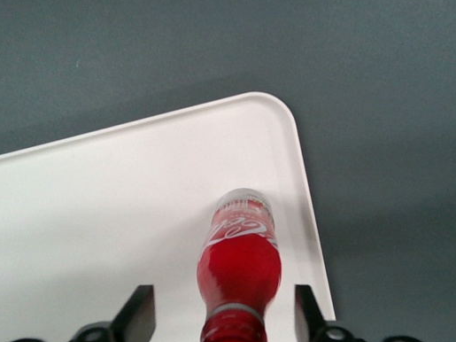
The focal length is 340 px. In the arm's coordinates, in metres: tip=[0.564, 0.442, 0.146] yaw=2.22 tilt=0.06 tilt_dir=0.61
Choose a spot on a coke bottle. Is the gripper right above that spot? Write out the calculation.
Coke bottle: at (238, 275)
Going straight down, the gripper lands at: (220, 299)
Offset right in the image ≈ 0.008 m
Offset up in the image ≈ 0.004 m
Image right, in the arm's axes = (cos(yaw), sin(yaw)) = (cos(2.22), sin(2.22)) = (-0.605, 0.797)
Image up, in the arm's axes = (-sin(yaw), cos(yaw)) = (-0.797, -0.605)
Move = offset right * image right + offset up * image up = 0.008 * (-0.605, 0.797) + 0.004 * (-0.797, -0.605) = (-0.008, 0.004) m
Goal = tip + move = (0.564, 0.442) + (-0.008, 0.004) = (0.556, 0.446) m
Length of the move = sqrt((-0.008)^2 + 0.004^2) = 0.009 m
Lined up (within 0.02 m)? 0.009 < 0.02, so yes
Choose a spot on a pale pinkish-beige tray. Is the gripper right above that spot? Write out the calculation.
Pale pinkish-beige tray: at (87, 208)
Going straight down, the gripper lands at: (220, 299)
Offset right in the image ≈ -0.132 m
Offset up in the image ≈ 0.003 m
Image right, in the arm's axes = (cos(yaw), sin(yaw)) = (cos(2.22), sin(2.22)) = (-0.605, 0.797)
Image up, in the arm's axes = (-sin(yaw), cos(yaw)) = (-0.797, -0.605)
Move = offset right * image right + offset up * image up = -0.132 * (-0.605, 0.797) + 0.003 * (-0.797, -0.605) = (0.077, -0.107) m
Goal = tip + move = (0.564, 0.442) + (0.077, -0.107) = (0.641, 0.335) m
Length of the move = sqrt(0.077^2 + (-0.107)^2) = 0.132 m
Lined up (within 0.02 m)? 0.132 >= 0.02, so no
